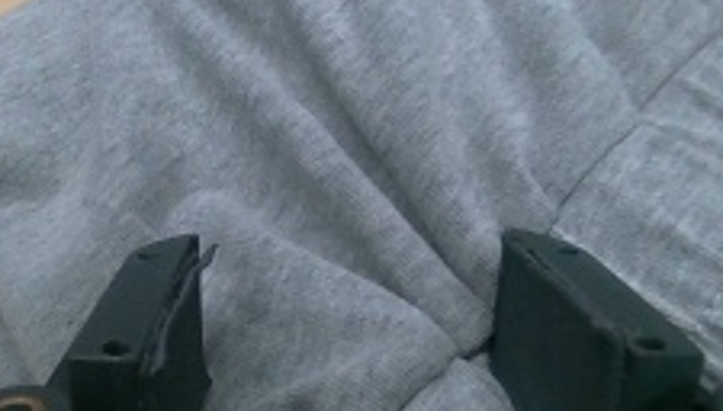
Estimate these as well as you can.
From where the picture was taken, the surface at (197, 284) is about 0.09 metres away.
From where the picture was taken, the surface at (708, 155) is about 0.12 metres away.
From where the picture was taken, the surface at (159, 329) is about 0.07 metres away.
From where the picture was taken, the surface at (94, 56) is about 0.13 metres away.
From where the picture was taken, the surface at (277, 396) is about 0.09 metres away.
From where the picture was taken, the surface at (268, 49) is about 0.13 metres away.
